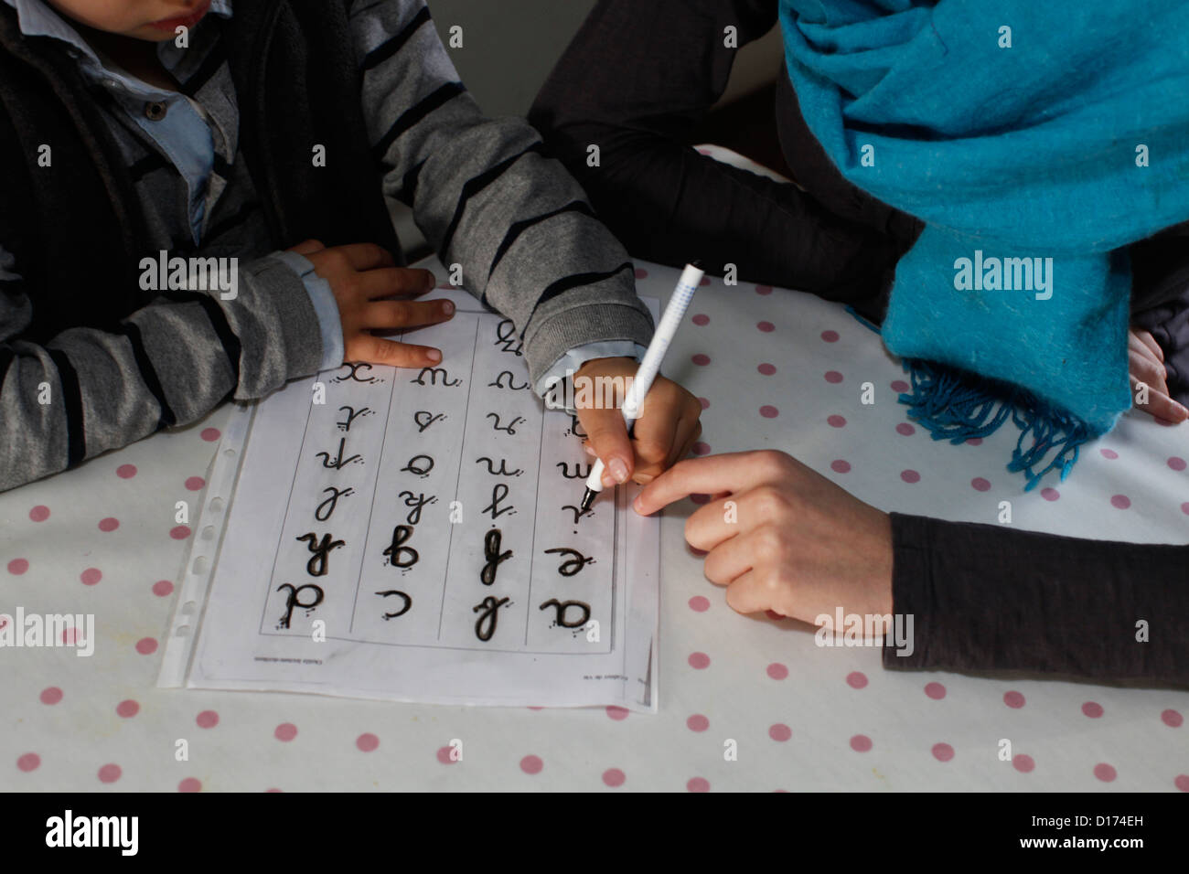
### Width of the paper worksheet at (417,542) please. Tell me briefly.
It measures about 22.1 centimetres.

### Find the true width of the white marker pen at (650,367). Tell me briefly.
Roughly 1.0 centimetres.

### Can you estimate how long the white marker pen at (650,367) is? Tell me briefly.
12.8 centimetres or so.

